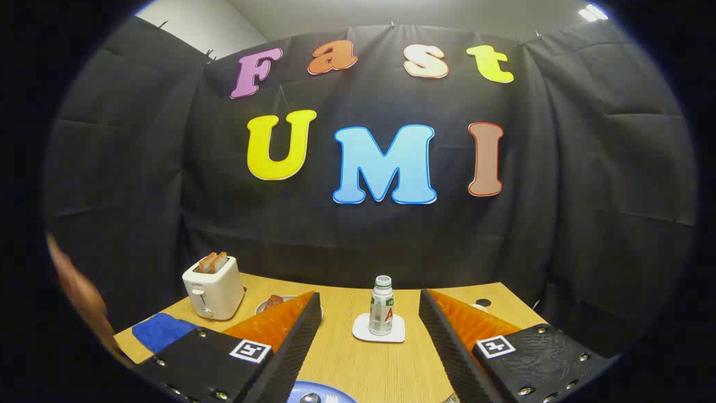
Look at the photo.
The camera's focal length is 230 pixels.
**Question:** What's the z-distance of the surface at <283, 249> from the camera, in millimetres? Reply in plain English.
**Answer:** The camera sees the surface at <283, 249> at a depth of 838 mm.

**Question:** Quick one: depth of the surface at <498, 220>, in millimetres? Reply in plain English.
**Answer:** The depth of the surface at <498, 220> is 706 mm.

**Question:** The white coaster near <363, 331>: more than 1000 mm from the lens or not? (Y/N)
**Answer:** N

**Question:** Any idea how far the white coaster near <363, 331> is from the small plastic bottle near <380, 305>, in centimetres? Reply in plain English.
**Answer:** The small plastic bottle near <380, 305> lies at a distance from the white coaster near <363, 331> of about 12.6 cm.

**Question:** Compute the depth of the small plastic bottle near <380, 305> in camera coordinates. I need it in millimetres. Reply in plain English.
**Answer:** The estimated depth of the small plastic bottle near <380, 305> from the camera is 471 mm.

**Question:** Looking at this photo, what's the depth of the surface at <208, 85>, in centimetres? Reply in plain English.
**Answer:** Measured from the camera, the surface at <208, 85> is 85.1 cm away.

